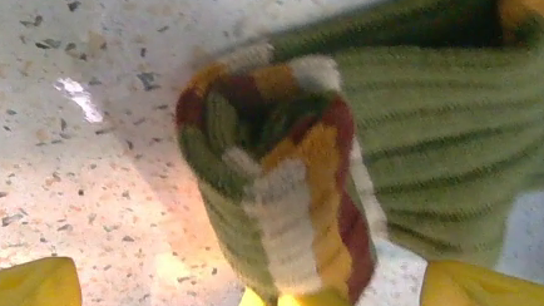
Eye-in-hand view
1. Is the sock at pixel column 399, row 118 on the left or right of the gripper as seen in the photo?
Right.
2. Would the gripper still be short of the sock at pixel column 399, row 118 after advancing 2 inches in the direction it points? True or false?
False.
